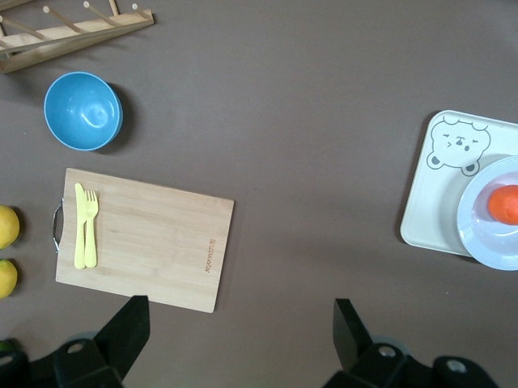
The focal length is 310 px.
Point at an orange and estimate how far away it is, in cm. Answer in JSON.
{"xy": [503, 204], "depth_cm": 55.2}
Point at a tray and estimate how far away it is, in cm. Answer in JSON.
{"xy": [463, 143], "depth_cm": 59.1}
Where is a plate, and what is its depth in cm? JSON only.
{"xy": [490, 240], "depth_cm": 61.6}
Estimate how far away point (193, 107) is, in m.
0.590
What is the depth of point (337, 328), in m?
0.142
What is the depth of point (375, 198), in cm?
61.1
